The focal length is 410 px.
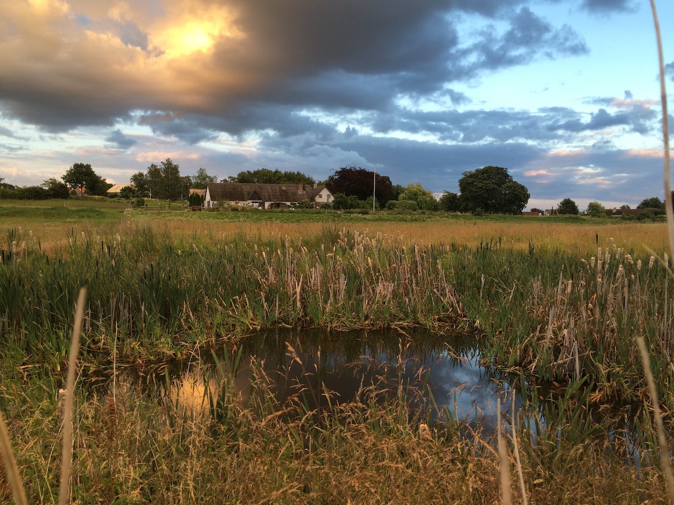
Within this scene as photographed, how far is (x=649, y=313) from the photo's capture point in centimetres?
492

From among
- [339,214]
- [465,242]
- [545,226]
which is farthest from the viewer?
[339,214]

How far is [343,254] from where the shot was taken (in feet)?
27.8

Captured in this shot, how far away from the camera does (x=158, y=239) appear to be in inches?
408

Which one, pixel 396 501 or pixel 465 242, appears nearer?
pixel 396 501

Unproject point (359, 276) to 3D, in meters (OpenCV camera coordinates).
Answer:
(0.39, 0.42, 7.14)

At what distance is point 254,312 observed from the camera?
6.37 metres

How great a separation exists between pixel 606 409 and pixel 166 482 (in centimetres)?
393

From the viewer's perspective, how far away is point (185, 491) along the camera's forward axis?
2445 millimetres

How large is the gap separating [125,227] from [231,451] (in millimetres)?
10482

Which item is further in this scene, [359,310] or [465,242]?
[465,242]

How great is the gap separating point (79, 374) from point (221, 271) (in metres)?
3.13

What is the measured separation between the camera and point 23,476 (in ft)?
8.43

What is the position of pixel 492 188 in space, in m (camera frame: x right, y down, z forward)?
(23.73, -9.79, 62.84)

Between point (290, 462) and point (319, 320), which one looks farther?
point (319, 320)

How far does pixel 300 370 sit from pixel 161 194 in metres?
77.4

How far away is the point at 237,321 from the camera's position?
6102 mm

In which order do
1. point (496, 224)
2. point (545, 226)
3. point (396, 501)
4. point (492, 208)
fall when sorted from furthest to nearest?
point (492, 208), point (496, 224), point (545, 226), point (396, 501)

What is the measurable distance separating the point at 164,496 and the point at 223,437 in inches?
21.7

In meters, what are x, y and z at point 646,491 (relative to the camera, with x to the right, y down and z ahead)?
(1.72, 1.33, 2.30)

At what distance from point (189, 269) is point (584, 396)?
18.0 feet

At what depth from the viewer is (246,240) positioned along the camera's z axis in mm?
10562

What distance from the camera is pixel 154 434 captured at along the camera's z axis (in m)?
3.04
